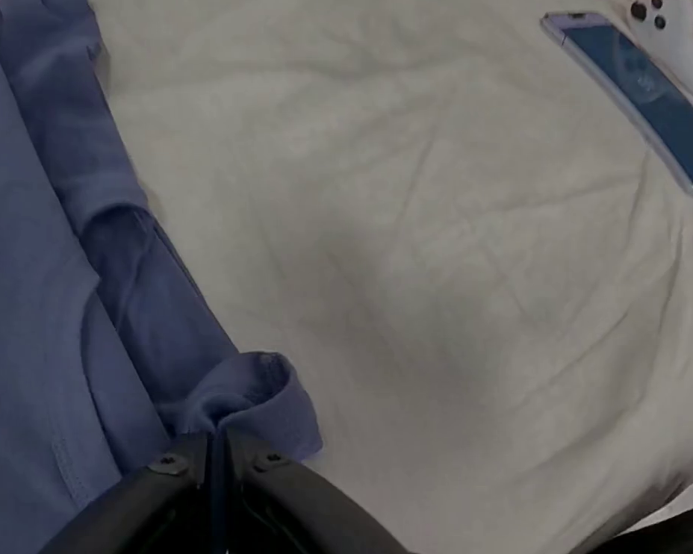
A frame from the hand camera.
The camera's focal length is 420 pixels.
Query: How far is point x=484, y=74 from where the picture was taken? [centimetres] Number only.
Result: 21.3
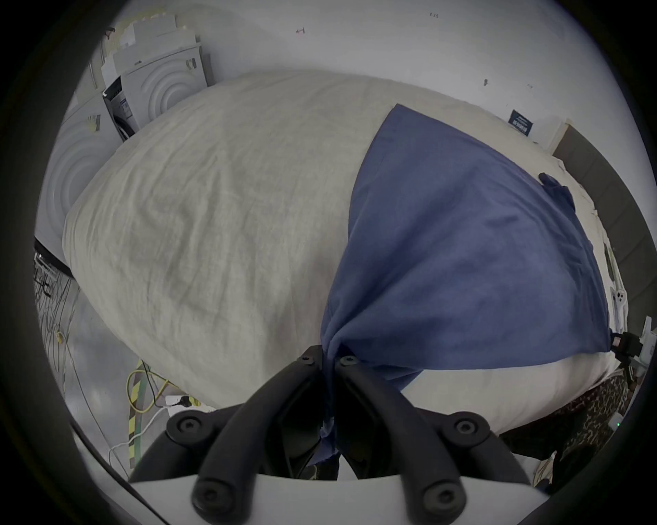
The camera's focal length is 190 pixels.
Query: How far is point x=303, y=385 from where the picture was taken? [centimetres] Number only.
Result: 6.9
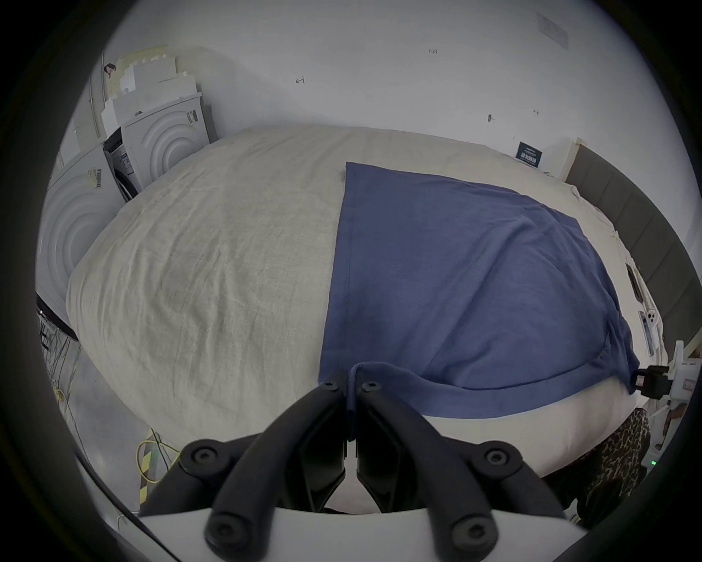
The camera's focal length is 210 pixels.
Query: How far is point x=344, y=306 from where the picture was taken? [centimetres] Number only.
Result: 20.8
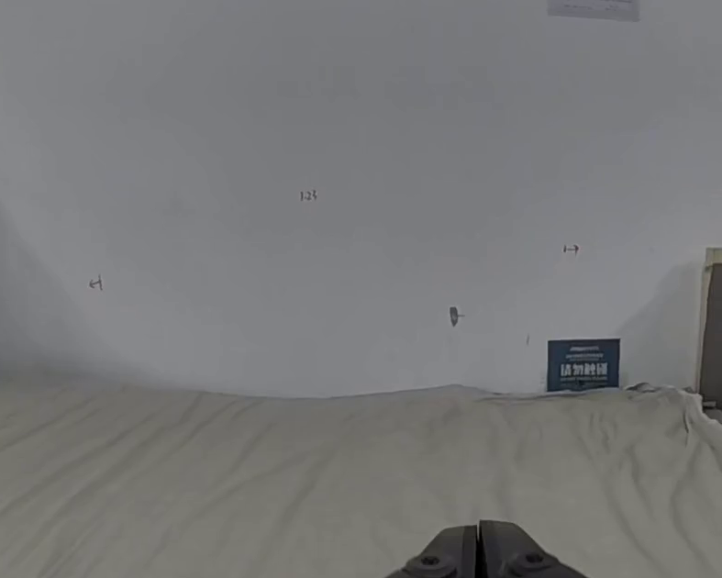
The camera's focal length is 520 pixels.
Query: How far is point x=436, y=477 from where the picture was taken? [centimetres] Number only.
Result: 77.2
